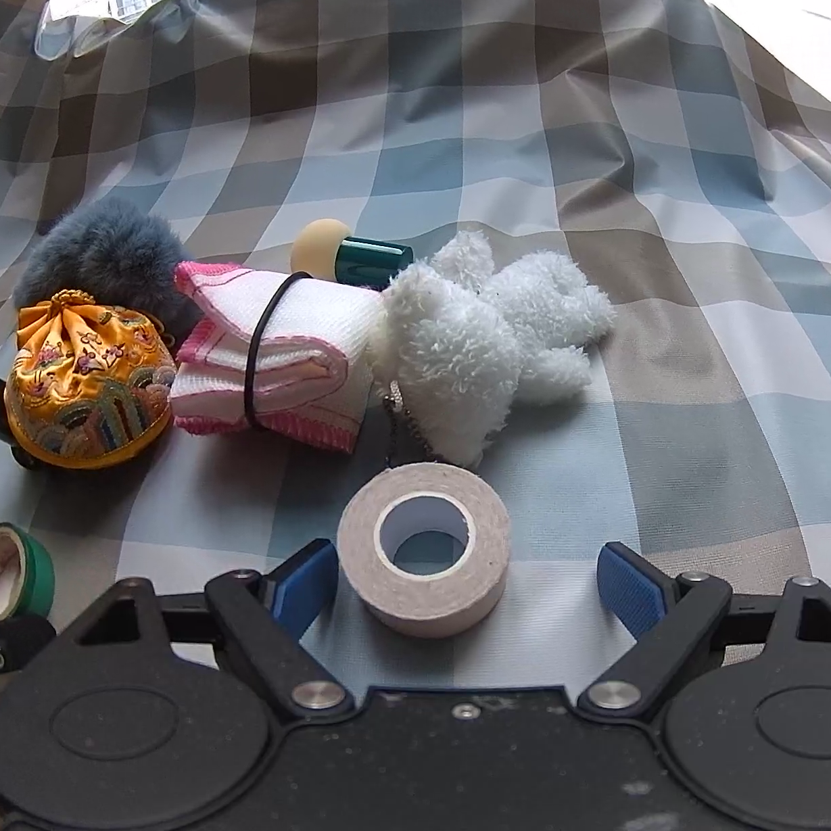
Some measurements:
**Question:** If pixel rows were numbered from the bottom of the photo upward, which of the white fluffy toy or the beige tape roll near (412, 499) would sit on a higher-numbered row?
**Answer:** The white fluffy toy.

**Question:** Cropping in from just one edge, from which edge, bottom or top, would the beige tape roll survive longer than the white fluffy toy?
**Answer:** Top.

